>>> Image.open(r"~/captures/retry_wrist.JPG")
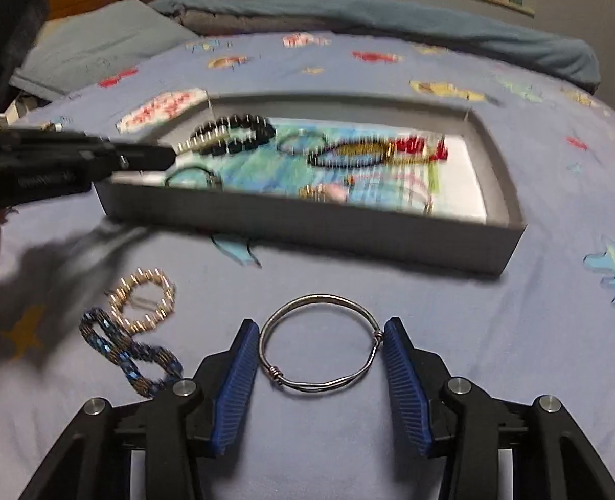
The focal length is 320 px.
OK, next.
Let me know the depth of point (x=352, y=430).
10.2 cm.

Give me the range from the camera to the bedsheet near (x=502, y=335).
12.6 cm.

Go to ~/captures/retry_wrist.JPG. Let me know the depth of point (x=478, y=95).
41.5 cm.

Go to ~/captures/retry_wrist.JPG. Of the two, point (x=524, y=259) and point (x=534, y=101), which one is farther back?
Point (x=534, y=101).

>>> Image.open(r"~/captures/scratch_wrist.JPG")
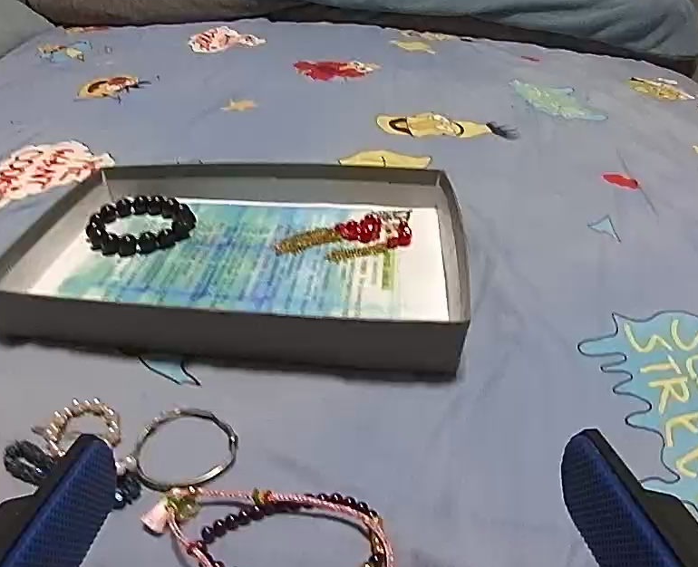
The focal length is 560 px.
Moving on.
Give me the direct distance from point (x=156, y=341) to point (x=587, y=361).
24.2 cm.

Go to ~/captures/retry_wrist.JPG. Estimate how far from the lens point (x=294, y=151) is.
26.9 cm.

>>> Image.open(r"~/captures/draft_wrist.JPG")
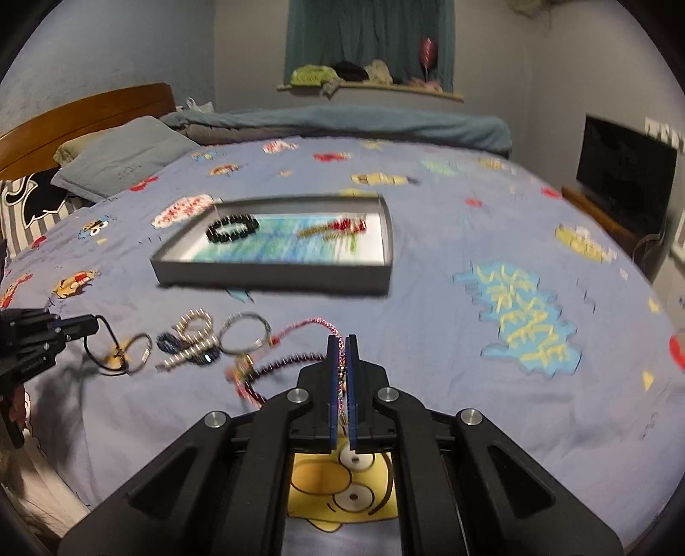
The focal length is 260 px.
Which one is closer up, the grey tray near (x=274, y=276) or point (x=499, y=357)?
Point (x=499, y=357).

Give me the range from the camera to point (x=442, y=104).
177.5 cm.

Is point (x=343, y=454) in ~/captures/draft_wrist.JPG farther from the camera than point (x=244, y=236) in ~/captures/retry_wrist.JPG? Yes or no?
No.

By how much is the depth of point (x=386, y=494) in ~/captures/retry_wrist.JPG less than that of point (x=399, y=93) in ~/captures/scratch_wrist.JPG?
64.0 cm.

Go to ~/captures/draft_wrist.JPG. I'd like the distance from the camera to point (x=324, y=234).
36.6 cm.

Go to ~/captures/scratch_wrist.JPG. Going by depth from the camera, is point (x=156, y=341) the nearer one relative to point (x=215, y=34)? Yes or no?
Yes.

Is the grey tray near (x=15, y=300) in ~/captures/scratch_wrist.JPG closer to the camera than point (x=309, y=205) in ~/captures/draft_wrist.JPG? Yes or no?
Yes.

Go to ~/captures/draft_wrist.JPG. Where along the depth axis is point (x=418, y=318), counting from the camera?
23.2 cm.

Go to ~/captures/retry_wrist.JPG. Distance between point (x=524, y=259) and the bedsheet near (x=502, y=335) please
6.1 cm.

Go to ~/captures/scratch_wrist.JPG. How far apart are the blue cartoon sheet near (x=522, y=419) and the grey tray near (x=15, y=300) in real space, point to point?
29.1 cm.

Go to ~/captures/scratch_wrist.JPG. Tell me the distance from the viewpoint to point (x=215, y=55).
89.0 cm.

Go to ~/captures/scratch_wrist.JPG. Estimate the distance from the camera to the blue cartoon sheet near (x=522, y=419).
26.4 cm.

